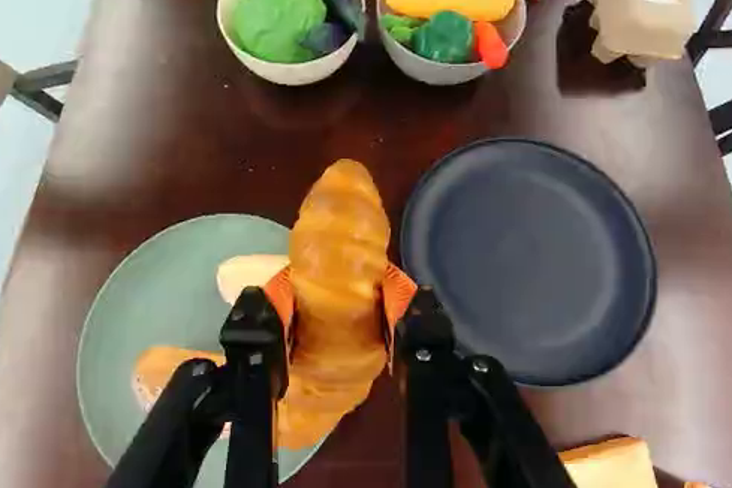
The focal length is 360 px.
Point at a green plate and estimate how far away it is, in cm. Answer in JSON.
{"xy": [117, 349], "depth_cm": 34.3}
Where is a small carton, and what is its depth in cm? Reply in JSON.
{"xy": [642, 5], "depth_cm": 39.2}
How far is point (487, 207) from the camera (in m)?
0.39
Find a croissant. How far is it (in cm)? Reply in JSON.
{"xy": [340, 240], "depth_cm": 15.9}
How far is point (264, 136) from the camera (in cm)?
42.2
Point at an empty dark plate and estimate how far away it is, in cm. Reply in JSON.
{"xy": [530, 259], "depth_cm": 36.9}
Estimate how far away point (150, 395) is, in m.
0.28
